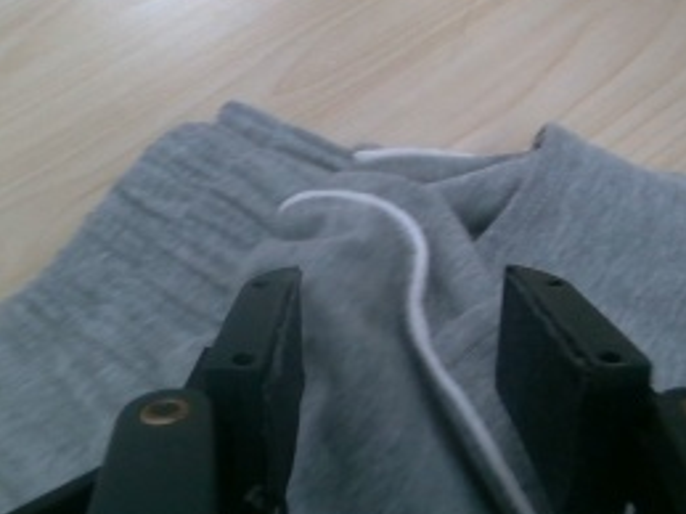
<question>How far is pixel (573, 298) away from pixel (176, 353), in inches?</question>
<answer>Approximately 3.8 in.</answer>
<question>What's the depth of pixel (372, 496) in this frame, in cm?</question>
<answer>Close to 10.8 cm.</answer>
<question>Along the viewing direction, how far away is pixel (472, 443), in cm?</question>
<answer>Its depth is about 11.2 cm.</answer>
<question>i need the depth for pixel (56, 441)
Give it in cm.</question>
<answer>The depth is 12.7 cm.</answer>
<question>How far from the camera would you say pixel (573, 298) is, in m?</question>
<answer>The camera is 0.089 m from pixel (573, 298).</answer>
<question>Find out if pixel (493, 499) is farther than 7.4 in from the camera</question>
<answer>no</answer>
